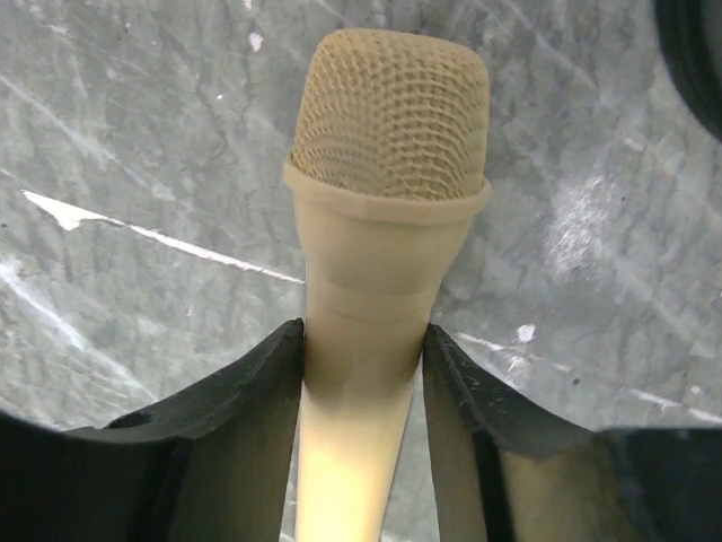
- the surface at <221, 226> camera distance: 163 millimeters
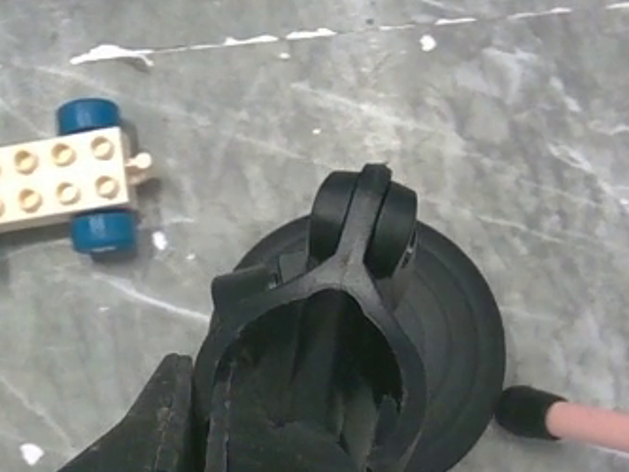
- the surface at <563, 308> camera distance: 346 millimeters
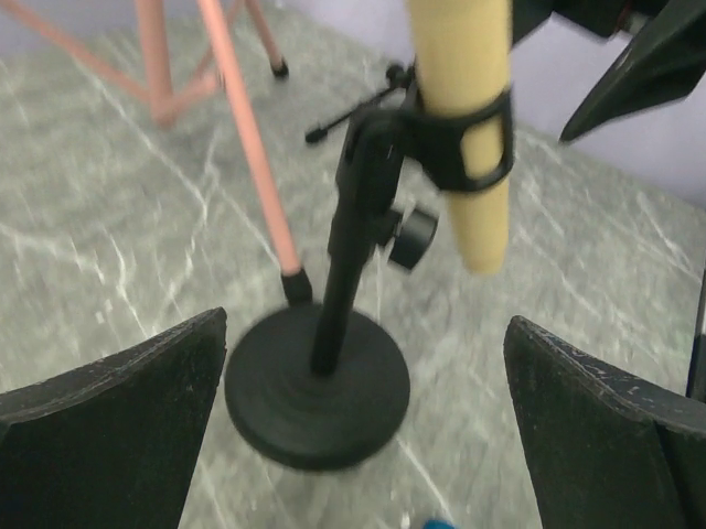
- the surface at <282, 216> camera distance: 327 millimeters
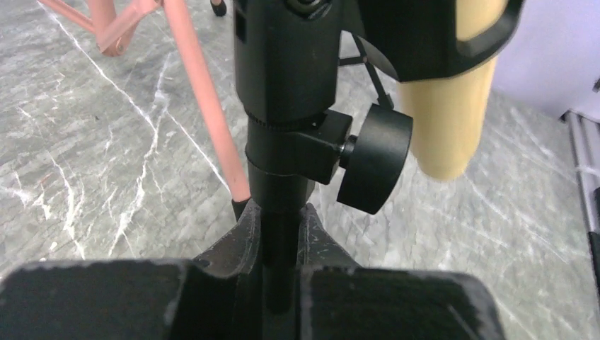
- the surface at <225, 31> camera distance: 411 millimeters
